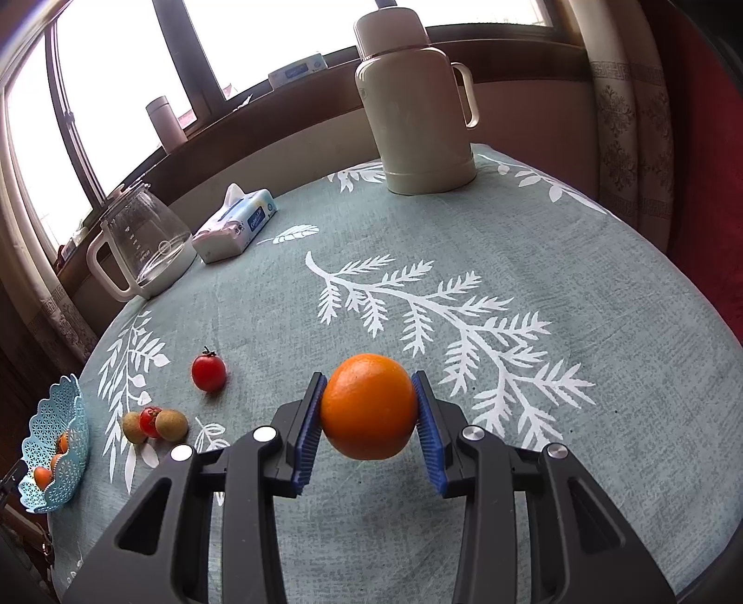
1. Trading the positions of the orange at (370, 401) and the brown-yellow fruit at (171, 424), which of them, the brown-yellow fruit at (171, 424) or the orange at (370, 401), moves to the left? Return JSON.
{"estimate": "the orange"}
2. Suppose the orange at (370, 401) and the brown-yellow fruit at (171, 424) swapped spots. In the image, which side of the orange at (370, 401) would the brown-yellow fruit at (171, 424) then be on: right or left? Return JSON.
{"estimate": "right"}
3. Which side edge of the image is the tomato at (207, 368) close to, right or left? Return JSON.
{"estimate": "left"}
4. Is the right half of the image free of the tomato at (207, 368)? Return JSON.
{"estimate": "yes"}
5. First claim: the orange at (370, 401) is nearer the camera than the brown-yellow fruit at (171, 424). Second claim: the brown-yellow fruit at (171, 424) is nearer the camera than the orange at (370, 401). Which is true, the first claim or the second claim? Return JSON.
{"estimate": "the first claim"}
